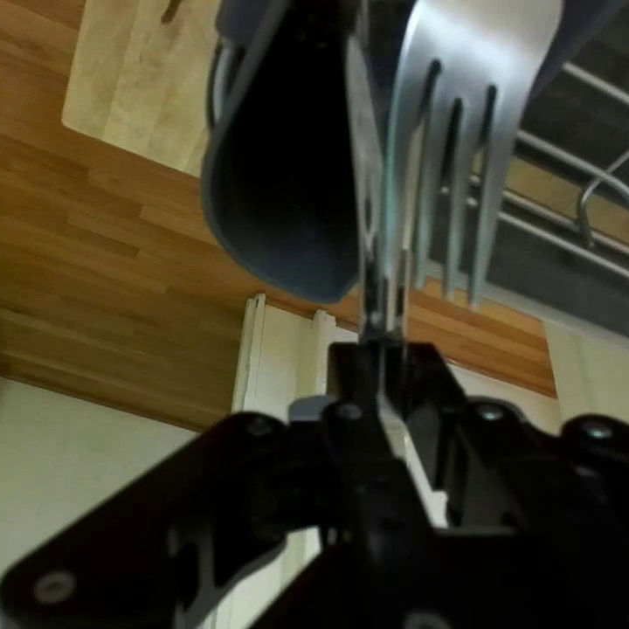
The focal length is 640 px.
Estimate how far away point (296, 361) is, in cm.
183.3
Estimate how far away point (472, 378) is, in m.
2.046
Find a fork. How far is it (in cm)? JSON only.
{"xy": [478, 42], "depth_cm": 11.3}
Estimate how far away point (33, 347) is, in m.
2.330
